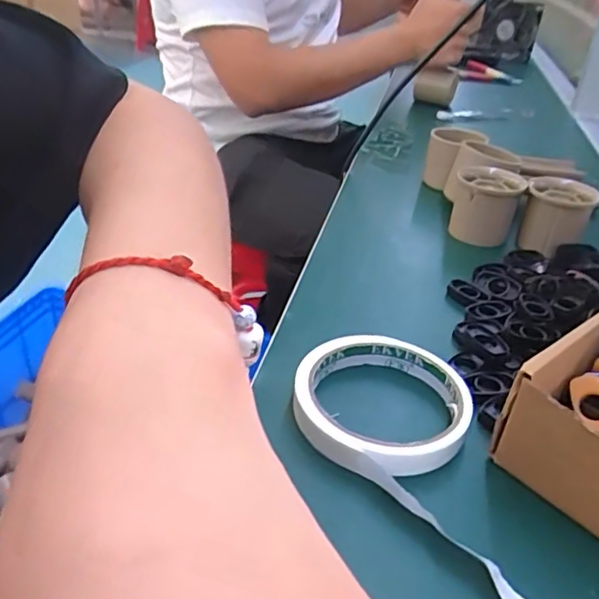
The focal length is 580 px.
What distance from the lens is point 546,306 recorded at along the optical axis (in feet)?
1.270

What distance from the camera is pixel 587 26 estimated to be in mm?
1939

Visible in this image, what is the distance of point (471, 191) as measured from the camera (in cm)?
47.7

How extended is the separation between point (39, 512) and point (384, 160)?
1.998ft

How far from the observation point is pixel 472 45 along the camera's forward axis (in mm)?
1238

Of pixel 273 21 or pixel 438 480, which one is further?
pixel 273 21

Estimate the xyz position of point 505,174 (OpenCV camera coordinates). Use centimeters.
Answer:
(17.8, -10.8, 50.4)

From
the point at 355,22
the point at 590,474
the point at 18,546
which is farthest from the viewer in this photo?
the point at 355,22

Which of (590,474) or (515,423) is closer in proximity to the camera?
(590,474)

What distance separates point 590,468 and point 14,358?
957mm

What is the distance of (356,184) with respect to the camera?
0.627m

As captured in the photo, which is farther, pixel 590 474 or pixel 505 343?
pixel 505 343

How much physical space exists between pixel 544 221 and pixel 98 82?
14.17 inches

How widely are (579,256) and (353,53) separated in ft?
1.493

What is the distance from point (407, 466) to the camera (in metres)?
0.274

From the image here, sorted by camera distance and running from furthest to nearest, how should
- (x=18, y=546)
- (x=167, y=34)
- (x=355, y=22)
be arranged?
(x=355, y=22) > (x=167, y=34) > (x=18, y=546)

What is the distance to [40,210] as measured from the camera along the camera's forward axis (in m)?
0.249

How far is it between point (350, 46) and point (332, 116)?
237mm

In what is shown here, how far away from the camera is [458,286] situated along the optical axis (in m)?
0.421

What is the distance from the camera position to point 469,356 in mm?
356

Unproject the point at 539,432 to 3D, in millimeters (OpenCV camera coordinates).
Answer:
(107, 59, 259)

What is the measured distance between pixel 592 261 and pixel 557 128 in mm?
510

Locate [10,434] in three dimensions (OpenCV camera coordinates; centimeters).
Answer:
(-47.4, 22.1, 95.7)
